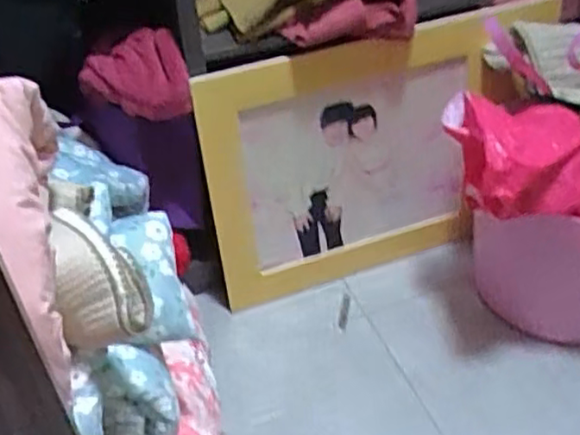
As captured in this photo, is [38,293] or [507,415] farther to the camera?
[507,415]

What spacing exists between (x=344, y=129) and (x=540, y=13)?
449 mm

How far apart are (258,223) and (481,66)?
545mm

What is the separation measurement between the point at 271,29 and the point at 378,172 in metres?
0.41

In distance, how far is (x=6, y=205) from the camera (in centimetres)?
54.8

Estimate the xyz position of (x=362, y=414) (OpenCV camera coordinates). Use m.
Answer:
(0.140, 0.378, 1.314)

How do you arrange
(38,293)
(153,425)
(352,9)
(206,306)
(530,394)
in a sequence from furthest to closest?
(206,306) > (530,394) > (352,9) > (153,425) > (38,293)

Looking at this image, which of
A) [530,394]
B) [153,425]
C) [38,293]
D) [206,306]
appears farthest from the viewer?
[206,306]

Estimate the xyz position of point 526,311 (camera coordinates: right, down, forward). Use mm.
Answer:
(515, 204, 1494)

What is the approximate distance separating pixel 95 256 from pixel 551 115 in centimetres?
87.4

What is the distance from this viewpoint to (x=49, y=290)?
1.881ft

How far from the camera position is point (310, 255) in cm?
147.1

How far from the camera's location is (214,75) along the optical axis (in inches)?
46.22

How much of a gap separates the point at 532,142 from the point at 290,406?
67.0 centimetres

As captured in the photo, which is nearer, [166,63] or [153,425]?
[153,425]

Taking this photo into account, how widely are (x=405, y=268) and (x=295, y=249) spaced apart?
26.5 cm

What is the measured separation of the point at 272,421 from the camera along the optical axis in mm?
1312

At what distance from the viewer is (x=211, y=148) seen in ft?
4.20

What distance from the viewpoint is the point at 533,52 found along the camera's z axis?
1311 mm

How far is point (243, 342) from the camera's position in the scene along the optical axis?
1.42 meters

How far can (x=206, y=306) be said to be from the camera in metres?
1.45

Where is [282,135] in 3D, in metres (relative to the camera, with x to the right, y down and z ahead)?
(-0.014, -0.158, 1.299)
